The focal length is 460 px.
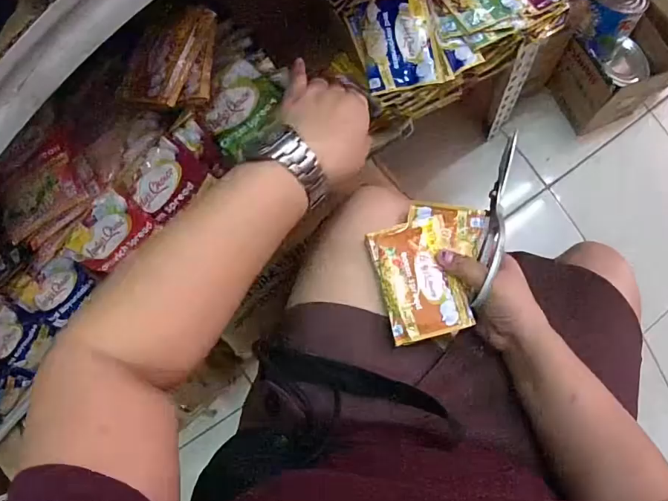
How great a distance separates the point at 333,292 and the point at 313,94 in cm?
19.9

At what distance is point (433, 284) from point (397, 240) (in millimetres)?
52

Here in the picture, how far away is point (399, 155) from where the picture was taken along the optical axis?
38.04 inches

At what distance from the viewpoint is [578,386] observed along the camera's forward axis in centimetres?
33.9

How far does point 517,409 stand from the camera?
1.214 feet

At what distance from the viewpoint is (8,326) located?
45.0cm

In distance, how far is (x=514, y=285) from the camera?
1.306ft

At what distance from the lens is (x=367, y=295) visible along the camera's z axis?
1.458 feet

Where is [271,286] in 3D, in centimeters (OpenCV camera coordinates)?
(-6.9, 3.9, 49.4)

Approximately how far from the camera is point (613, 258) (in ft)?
1.428

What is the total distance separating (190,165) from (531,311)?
0.355m

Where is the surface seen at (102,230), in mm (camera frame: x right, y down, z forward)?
(-235, -27, 422)

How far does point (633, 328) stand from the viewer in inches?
16.38

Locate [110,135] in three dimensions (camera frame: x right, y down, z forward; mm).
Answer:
(-218, -122, 405)

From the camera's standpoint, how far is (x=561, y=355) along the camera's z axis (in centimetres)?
36.2
